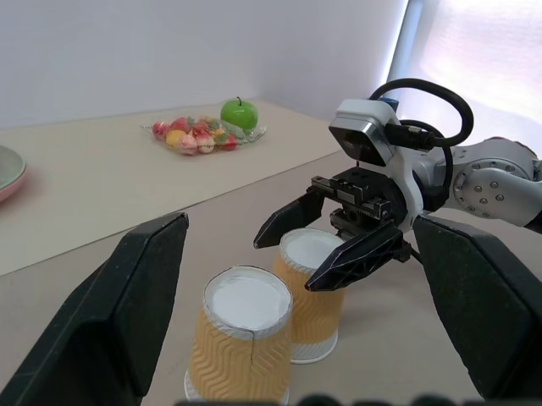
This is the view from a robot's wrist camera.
Operator: Compare the depth of point column 421, row 187 and point column 247, row 332; which is closer to the camera?
Robot: point column 247, row 332
Operator: distance from camera to point column 484, row 352 (cm)? Roughly is fine.
Robot: 7 centimetres
Operator: Is point column 363, row 198 nearer than 10 centimetres to the camera or not? (yes/no)
Robot: no
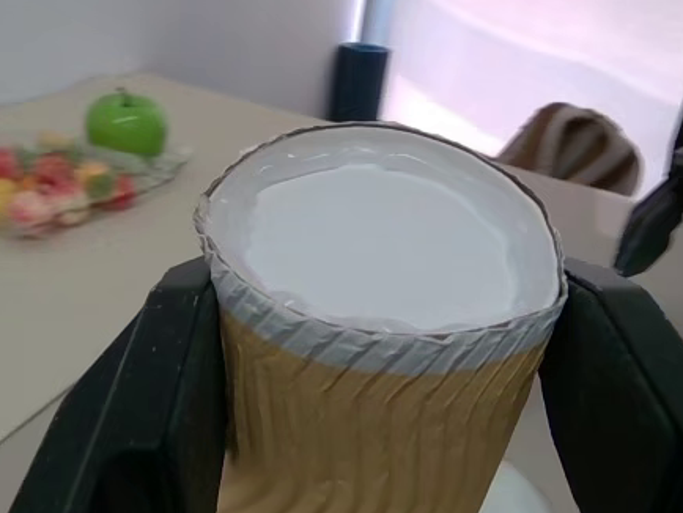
Operator: Compare the depth of point column 446, row 162 and point column 365, row 318; which is closer to the camera?
Robot: point column 365, row 318
Operator: distance from camera to point column 280, row 181 (cm)? Roughly is fine.
Robot: 9 centimetres
Operator: Is point column 496, row 317 nearer than 20 centimetres to the camera or not? (yes/no)
Robot: yes
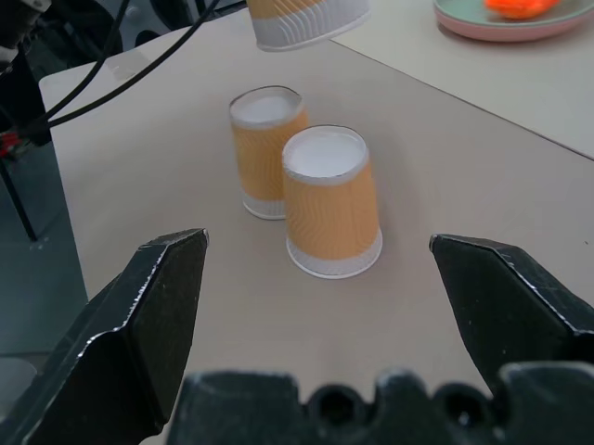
Operator: Compare the depth of point column 285, row 45 and point column 204, row 236; which is closer to the camera?
Robot: point column 204, row 236
Operator: distance from camera to point column 453, row 13 (cm)? Roughly is fine.
Robot: 49 centimetres
Operator: Is point column 422, row 26 nearer than 40 centimetres to the camera or not? (yes/no)
Robot: no
